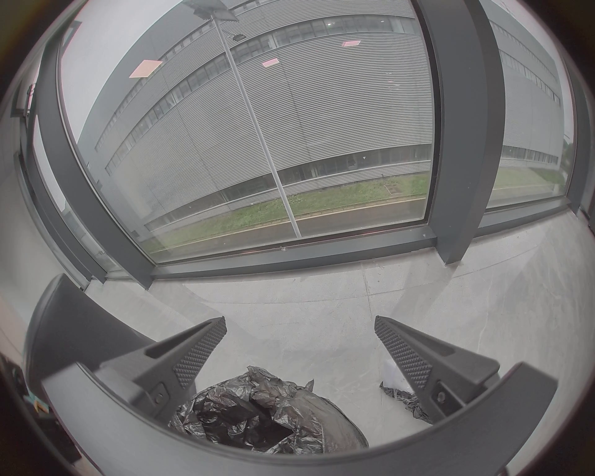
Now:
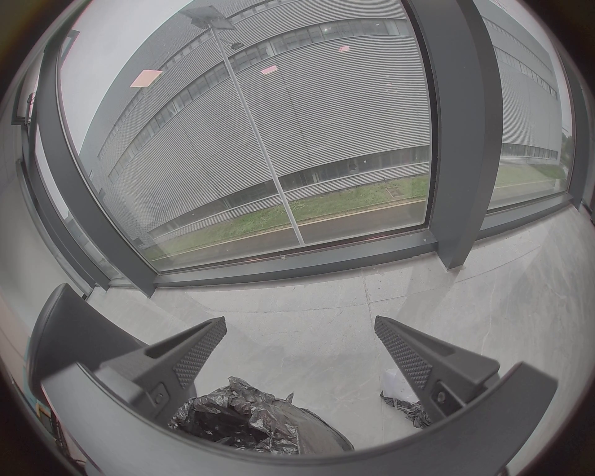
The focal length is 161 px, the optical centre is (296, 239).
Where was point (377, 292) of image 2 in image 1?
[375, 284]
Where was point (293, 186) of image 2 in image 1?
[292, 180]
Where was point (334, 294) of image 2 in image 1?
[333, 286]
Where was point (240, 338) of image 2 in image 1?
[238, 330]
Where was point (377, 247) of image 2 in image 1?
[375, 240]
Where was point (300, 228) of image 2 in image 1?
[298, 222]
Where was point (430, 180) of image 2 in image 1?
[431, 176]
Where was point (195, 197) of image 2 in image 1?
[193, 190]
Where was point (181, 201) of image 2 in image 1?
[179, 194]
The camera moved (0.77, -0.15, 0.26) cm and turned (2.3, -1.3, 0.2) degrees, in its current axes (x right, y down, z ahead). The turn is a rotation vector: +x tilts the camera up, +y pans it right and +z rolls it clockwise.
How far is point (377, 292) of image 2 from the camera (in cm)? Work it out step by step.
In image 1: (375, 284)
Lens distortion: too large to triangulate
Depth ~ 39.4 cm
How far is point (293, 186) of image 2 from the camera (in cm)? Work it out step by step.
In image 1: (292, 180)
Lens distortion: small
Without the rotation = (292, 180) rotated by (-2.3, 1.3, -0.2) degrees = (295, 187)
Disparity in x = 295 - 293 = 2 px, too small to triangulate
Depth ~ 42.3 cm
